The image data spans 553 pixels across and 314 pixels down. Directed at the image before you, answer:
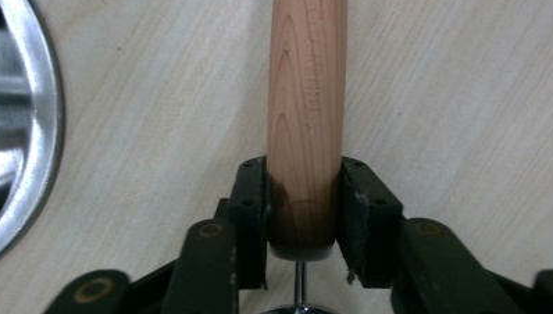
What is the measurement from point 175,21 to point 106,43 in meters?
0.026

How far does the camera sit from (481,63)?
109 millimetres

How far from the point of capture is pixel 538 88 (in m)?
0.111

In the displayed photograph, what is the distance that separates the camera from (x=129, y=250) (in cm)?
11.3

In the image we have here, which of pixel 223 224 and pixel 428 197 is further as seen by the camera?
pixel 428 197

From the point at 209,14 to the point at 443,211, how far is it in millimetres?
113

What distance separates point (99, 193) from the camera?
111 millimetres

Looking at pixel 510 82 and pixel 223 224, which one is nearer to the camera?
pixel 223 224

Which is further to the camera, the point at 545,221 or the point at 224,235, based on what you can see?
the point at 545,221

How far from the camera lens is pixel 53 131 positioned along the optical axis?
0.346 feet

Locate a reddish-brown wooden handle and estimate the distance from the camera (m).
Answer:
(306, 118), 0.079 m

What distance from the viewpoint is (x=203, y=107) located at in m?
0.108

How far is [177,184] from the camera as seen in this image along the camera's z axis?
0.111 metres

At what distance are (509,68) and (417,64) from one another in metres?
0.034

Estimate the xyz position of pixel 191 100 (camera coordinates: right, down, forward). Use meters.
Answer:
(-0.030, -0.020, 0.108)

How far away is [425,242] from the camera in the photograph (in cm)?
6.2

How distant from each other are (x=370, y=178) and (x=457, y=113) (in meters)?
0.058

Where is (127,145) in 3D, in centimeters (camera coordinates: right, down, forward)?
(-5.4, -0.4, 10.9)
